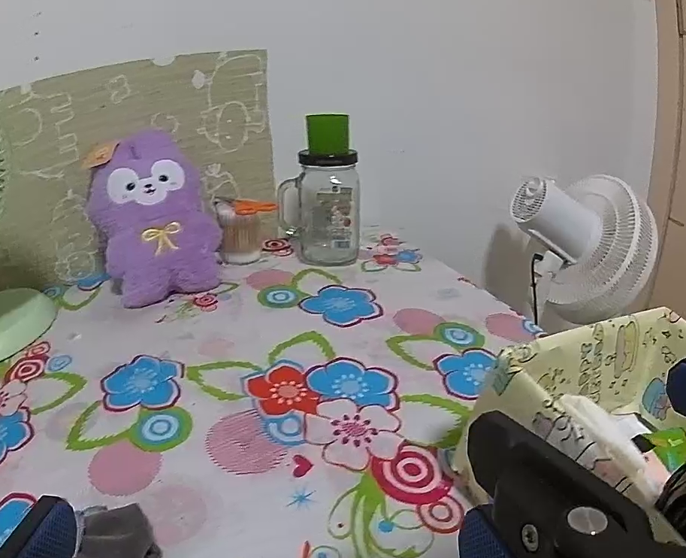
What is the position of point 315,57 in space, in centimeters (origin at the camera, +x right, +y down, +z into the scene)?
(-2.8, -32.4, 62.1)

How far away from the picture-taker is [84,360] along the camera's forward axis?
15.13 inches

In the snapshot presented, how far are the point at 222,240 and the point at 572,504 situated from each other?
55.4cm

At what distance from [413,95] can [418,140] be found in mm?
76

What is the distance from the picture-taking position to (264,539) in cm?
22.6

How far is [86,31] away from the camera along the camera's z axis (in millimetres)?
465

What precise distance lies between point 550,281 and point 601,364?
1.845 feet

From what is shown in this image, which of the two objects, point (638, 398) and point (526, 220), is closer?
point (638, 398)

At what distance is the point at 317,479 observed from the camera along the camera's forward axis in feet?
0.89

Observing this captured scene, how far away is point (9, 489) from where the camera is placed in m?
0.23

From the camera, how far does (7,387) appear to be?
13.37 inches

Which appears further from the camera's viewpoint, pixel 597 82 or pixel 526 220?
pixel 597 82

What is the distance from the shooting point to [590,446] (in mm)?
167

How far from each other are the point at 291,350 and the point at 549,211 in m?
0.53

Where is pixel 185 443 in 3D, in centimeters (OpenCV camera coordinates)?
(-10.8, 11.3, 29.3)

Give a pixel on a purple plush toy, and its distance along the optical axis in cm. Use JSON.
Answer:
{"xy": [152, 219], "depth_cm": 47.9}

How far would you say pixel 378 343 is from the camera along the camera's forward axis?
42.1 cm

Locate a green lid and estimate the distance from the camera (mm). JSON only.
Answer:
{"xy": [327, 135], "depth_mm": 534}

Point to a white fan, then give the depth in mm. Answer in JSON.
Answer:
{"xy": [584, 250], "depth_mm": 753}

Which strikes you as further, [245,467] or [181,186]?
[181,186]
